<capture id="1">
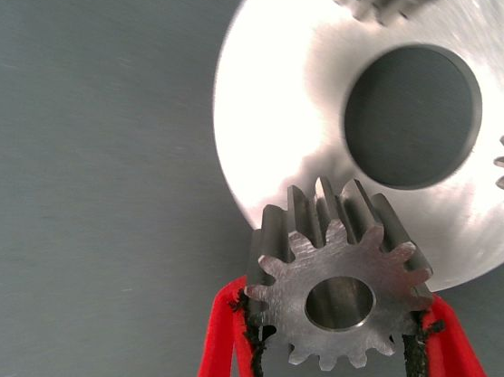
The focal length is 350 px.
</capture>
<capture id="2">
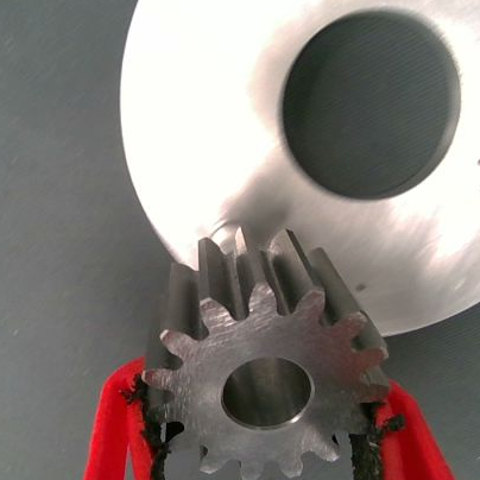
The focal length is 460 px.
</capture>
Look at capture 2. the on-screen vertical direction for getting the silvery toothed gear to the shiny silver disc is up
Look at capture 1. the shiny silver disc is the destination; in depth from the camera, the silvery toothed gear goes farther
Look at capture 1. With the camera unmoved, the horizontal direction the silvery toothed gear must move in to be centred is left.
